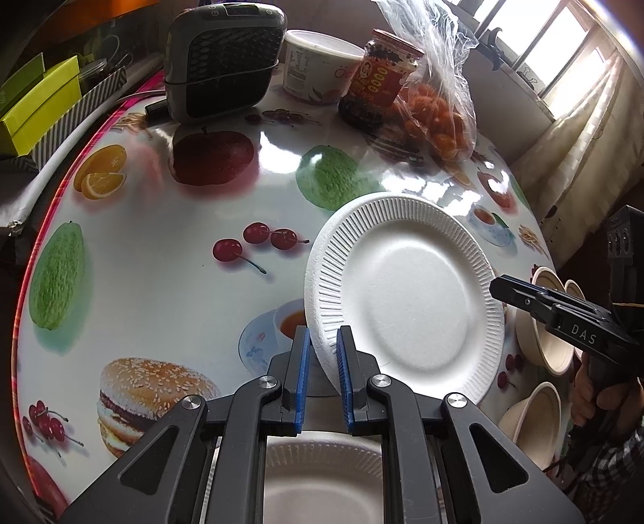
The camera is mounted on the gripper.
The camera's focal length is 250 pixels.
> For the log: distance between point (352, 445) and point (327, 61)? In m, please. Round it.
Approximately 0.36 meters.
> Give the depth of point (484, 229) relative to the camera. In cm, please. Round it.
Approximately 27 centimeters.
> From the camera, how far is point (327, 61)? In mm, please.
Approximately 215 millimeters.
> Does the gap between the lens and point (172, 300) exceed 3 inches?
Yes.
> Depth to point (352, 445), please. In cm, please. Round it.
Approximately 11 centimeters.
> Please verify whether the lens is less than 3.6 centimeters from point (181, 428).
No.
